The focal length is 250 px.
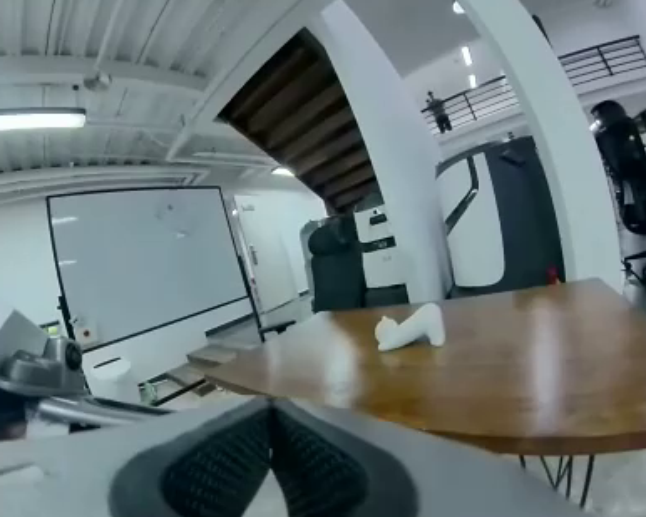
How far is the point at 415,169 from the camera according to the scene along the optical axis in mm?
2111

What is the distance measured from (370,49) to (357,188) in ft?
5.54

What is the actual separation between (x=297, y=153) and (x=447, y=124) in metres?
5.10

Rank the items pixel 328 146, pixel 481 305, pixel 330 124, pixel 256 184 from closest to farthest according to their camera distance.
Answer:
pixel 481 305
pixel 330 124
pixel 328 146
pixel 256 184

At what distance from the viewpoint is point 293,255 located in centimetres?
467.2

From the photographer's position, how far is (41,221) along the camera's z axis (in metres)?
1.78

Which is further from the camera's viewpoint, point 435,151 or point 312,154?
point 435,151

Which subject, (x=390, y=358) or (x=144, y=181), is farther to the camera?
(x=144, y=181)

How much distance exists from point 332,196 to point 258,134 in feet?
4.42

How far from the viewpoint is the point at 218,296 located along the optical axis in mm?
1656

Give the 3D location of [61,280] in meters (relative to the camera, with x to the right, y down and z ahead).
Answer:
(-1.342, 0.099, 0.881)

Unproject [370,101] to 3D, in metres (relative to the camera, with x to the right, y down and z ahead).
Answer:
(0.362, -1.091, 1.641)

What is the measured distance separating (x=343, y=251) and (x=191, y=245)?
1026 millimetres

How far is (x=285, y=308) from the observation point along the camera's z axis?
4172 millimetres

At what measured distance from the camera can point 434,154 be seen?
3.35 metres

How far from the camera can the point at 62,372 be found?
0.09m

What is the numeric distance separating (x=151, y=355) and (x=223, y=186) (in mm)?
2737

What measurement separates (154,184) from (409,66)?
20.344 feet

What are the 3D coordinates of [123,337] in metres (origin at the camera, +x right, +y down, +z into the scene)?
(-1.093, 0.437, 1.085)

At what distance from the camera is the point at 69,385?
9.6cm

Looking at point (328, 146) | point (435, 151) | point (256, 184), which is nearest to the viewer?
point (328, 146)

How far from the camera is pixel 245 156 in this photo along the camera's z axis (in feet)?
11.09

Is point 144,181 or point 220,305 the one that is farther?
point 144,181
